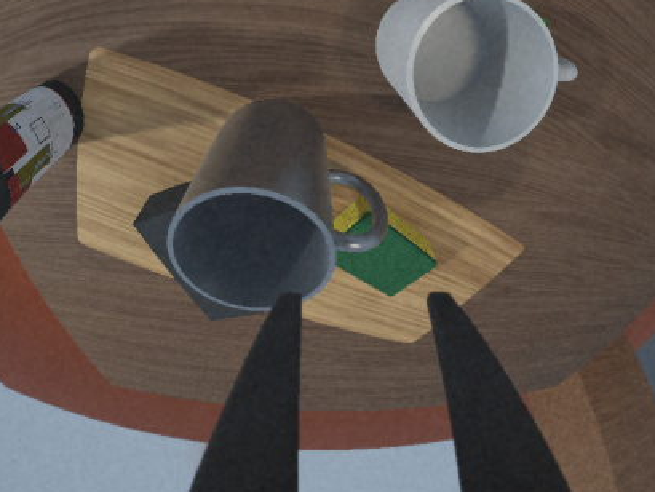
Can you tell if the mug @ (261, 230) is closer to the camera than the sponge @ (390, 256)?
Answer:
Yes.
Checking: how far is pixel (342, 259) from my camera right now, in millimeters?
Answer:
275 millimeters.
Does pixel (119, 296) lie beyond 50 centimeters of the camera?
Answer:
No.
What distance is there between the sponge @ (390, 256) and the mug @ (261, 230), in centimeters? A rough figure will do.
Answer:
11 centimeters.
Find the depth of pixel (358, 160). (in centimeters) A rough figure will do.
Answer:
25 centimeters.
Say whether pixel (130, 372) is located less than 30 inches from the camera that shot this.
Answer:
Yes.
